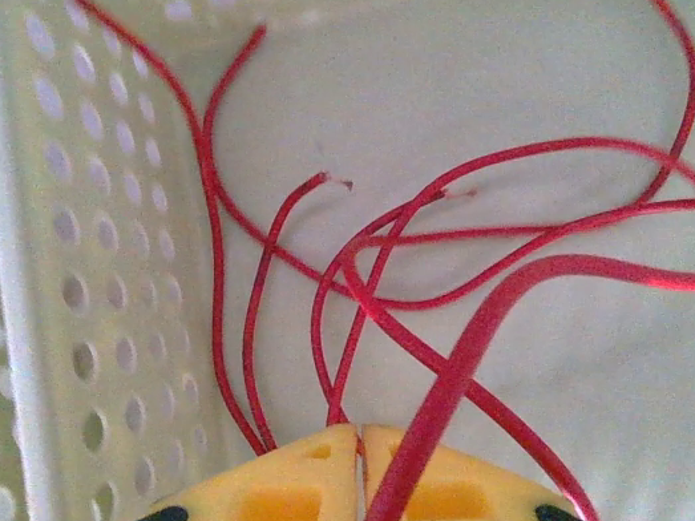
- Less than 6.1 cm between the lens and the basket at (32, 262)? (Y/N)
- N.
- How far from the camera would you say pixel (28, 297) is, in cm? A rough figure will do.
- 10 cm.
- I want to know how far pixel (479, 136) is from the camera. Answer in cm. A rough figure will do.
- 17 cm.
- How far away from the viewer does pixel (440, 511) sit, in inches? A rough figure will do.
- 3 in.
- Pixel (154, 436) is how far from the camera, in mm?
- 132 mm.
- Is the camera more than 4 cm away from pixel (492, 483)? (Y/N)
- Y.
